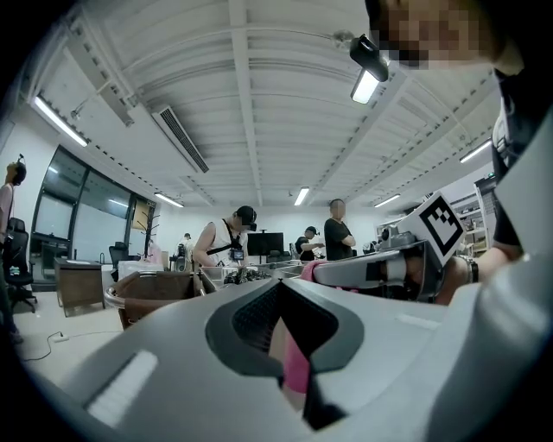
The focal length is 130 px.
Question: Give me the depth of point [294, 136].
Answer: 6.9ft

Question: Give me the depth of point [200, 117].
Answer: 5.3ft

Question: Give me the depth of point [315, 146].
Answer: 7.5ft

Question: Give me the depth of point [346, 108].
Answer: 5.1ft

